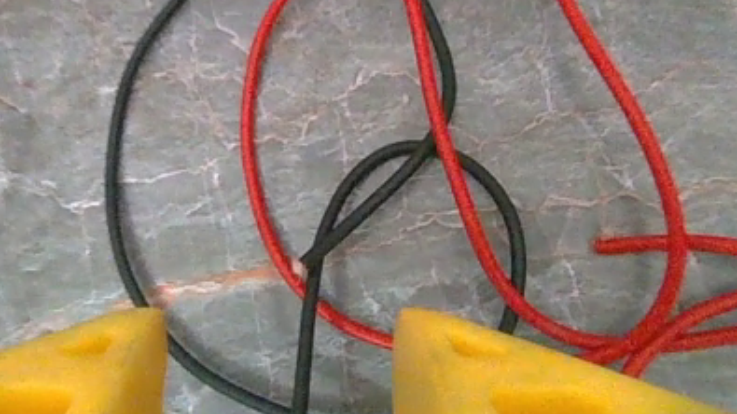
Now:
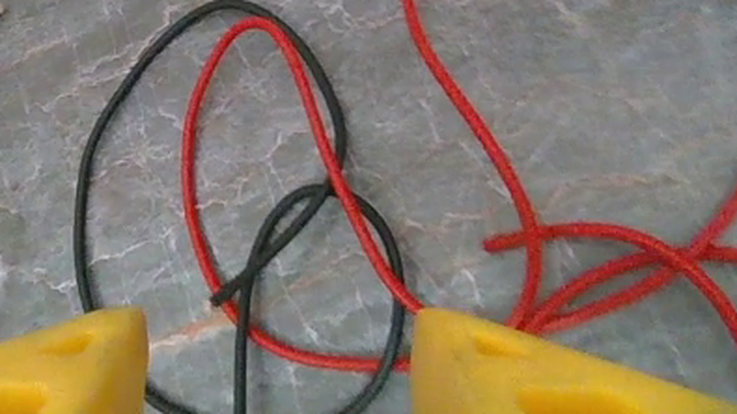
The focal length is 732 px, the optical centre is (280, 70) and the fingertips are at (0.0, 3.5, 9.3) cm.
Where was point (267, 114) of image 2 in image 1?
[348, 48]
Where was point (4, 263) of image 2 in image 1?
[6, 169]
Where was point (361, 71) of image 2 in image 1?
[468, 16]
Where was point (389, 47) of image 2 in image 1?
out of view
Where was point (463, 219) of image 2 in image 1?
[570, 204]
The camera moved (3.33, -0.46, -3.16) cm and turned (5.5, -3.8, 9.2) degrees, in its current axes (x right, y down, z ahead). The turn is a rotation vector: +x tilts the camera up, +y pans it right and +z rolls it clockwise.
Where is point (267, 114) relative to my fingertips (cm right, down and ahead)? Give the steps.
Same point in image 1: (348, 48)
Lens distortion: small
With the camera's turn undone = (348, 48) rotated by (-5.5, 3.8, -9.2) degrees = (398, 104)
Disparity in x = 398 - 267 = 131 px
Pixels from centre = 398 - 280 = 118 px
Depth = (focal length * move right - pixels from centre * move ahead) / disparity = (732 * 3.33 - 118 * (-3.16)) / 131 = (2437.56 - (-372.88)) / 131 = 2810.44 / 131 = 21.5 cm
Right of the camera = (x - centre x) * depth / focal length = (267 - 280) * 21.5 / 732 = -0.4 cm
Down from the camera = (y - centre y) * depth / focal length = (114 - 70) * 21.5 / 732 = 1.3 cm
Offset = (right, down, depth) - fingertips = (-0.4, 1.3, 21.5) - (0.0, 3.5, 9.3) = (-0.4, -2.2, 12.2) cm
Between the fingers? no
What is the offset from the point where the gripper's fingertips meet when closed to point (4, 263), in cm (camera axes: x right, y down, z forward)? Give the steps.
Same point in image 1: (6, 169)
Lens distortion: small
With the camera's turn undone = (6, 169) rotated by (-5.5, 3.8, -9.2) degrees = (80, 277)
Disparity in x = 80 - 4 = 76 px
Pixels from centre = 80 - 280 = -200 px
Depth = (focal length * move right - pixels from centre * move ahead) / disparity = (732 * 3.33 - (-200) * (-3.16)) / 76 = (2437.56 - 632) / 76 = 1805.56 / 76 = 23.8 cm
Right of the camera = (x - centre x) * depth / focal length = (4 - 280) * 23.8 / 732 = -9.0 cm
Down from the camera = (y - centre y) * depth / focal length = (263 - 70) * 23.8 / 732 = 6.3 cm
Offset = (right, down, depth) - fingertips = (-9.0, 6.3, 23.8) - (0.0, 3.5, 9.3) = (-9.0, 2.8, 14.5) cm
Between the fingers? no
